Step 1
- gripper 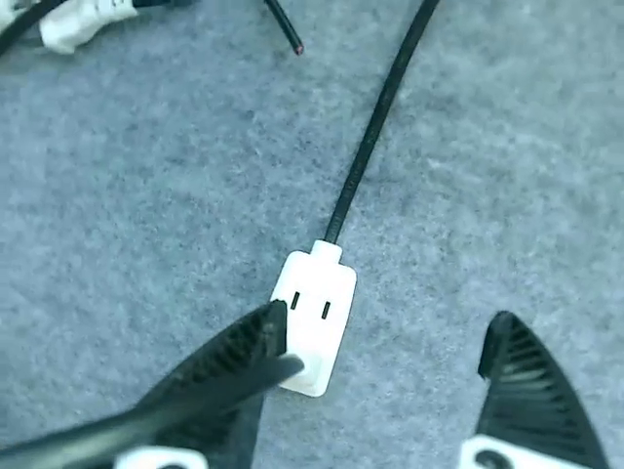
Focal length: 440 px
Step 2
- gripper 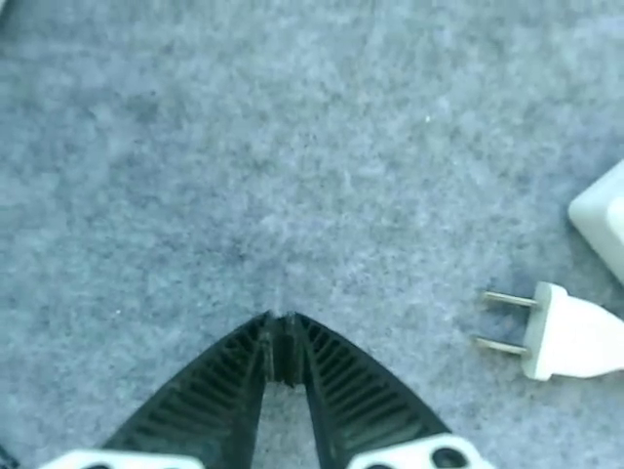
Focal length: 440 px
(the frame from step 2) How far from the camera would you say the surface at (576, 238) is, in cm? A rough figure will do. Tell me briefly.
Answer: 12 cm or so.
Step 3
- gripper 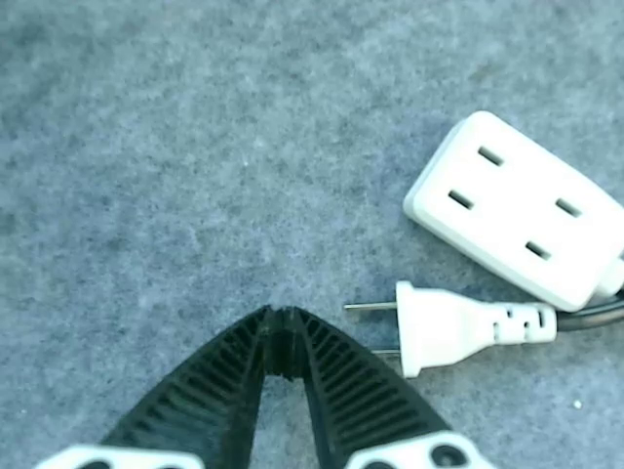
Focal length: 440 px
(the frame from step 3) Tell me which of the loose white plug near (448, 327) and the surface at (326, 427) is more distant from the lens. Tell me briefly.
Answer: The loose white plug near (448, 327) lies farther out.
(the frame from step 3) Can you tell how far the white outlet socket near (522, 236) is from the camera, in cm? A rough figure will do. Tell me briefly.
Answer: 10 cm, roughly.
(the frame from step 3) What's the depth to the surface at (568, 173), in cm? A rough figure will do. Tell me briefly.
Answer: I'd estimate 10 cm.
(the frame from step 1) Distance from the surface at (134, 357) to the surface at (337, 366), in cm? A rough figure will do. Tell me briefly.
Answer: Around 9 cm, point to point.
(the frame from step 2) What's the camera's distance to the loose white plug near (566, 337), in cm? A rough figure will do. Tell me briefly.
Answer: Approximately 11 cm.
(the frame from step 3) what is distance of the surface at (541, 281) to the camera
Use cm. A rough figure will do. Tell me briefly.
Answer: It's roughly 10 cm from the lens.
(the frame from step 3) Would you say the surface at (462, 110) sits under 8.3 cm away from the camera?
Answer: No
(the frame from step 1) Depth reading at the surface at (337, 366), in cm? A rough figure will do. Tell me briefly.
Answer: 18 cm, roughly.
